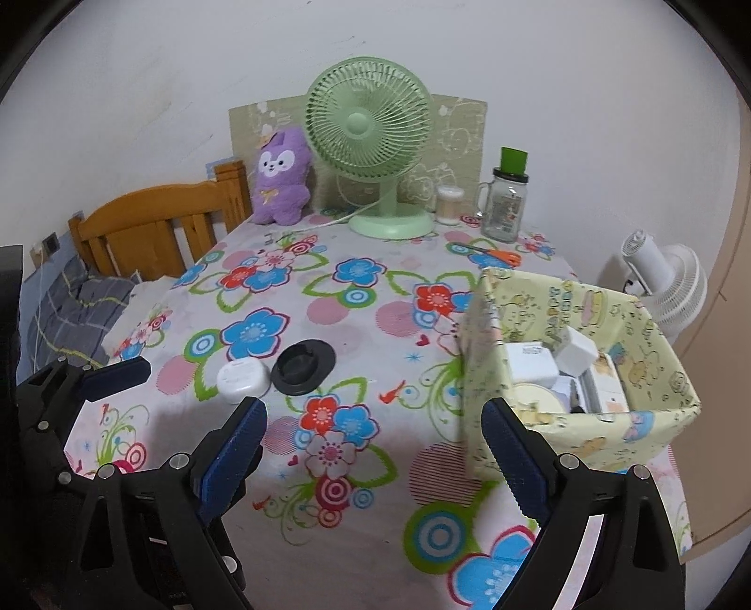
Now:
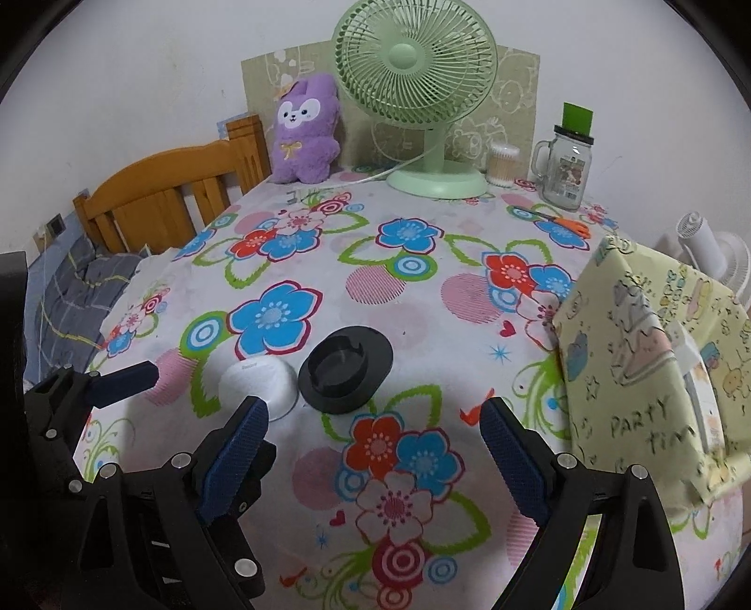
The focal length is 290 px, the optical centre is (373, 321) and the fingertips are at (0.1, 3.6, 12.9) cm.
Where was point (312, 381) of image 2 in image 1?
[280, 374]
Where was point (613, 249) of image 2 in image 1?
[484, 277]
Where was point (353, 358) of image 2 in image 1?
[308, 360]
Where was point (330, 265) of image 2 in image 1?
[296, 296]
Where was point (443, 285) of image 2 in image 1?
[378, 310]
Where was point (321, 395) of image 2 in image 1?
[286, 383]
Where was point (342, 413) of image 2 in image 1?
[299, 395]
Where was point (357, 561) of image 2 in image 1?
[305, 490]
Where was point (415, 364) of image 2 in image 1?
[351, 364]
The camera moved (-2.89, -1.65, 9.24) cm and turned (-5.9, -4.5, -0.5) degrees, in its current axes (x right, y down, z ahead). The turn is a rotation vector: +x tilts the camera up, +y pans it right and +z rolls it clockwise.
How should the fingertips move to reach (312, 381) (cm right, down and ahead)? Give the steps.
Same point in image 1: (280, 374)
Lens distortion: small
Corrected for the turn = (280, 374) rotated by (5.9, 4.5, 0.5) degrees = (305, 342)
Parallax in y = 342 - 381 = -39 px
Pixels from centre = 342 - 321 = 21 px
Depth = (focal length * move down - pixels from centre * move ahead) / parallax = (290 * (-1.65) - 21 * 9.24) / (-39) = (-478.5 - 194.04) / (-39) = -672.54 / (-39) = 17.2 cm
Right of the camera: about -3.7 cm
Down from the camera: about 3.7 cm
Offset = (right, down, depth) - fingertips = (-3.7, 3.7, 17.2) - (0.1, 3.6, 12.9) = (-3.8, 0.1, 4.3) cm
Between the fingers? no
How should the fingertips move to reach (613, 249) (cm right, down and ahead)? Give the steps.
Same point in image 1: (484, 277)
Lens distortion: too large to triangulate
Depth by eye: about 12.1 cm
Right of the camera: about 13.9 cm
Down from the camera: about -4.2 cm
Offset = (right, down, depth) - fingertips = (13.9, -4.2, 12.1) - (0.1, 3.6, 12.9) = (13.8, -7.8, -0.8) cm
Between the fingers? no
